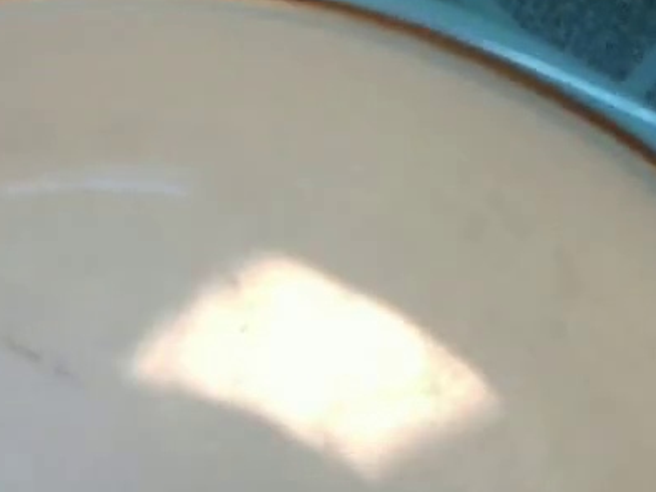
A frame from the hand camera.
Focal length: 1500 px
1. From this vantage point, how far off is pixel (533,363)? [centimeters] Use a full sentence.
Pixel (533,363) appears at a camera distance of 12.8 centimeters.
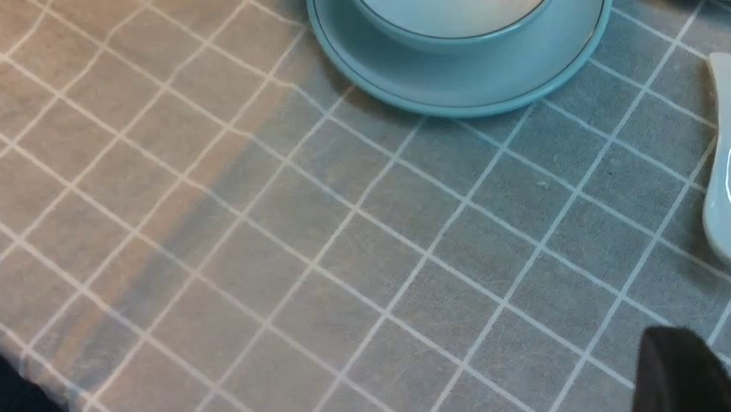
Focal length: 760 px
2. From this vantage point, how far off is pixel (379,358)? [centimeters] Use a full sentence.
Pixel (379,358) appears at a camera distance of 39.7 centimeters.
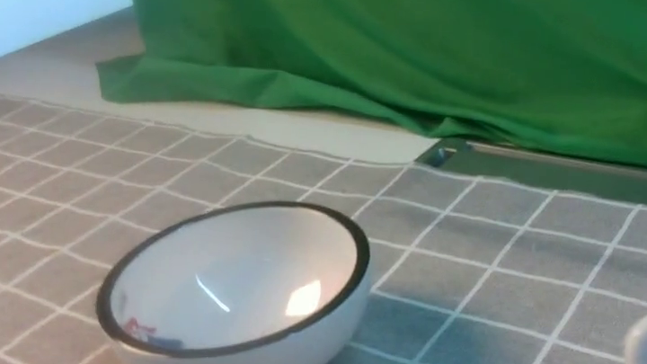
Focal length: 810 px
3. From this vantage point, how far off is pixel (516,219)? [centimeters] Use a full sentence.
Pixel (516,219) appears at a camera distance of 44.3 centimeters.
